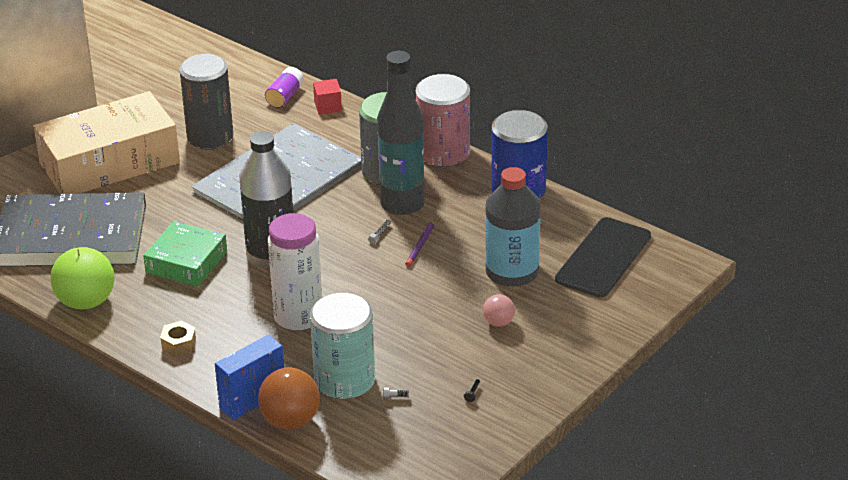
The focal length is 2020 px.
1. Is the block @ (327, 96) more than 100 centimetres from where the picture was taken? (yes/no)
yes
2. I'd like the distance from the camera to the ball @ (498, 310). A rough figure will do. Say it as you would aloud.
two hundred fifty centimetres
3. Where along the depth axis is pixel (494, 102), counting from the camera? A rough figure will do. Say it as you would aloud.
four hundred forty centimetres
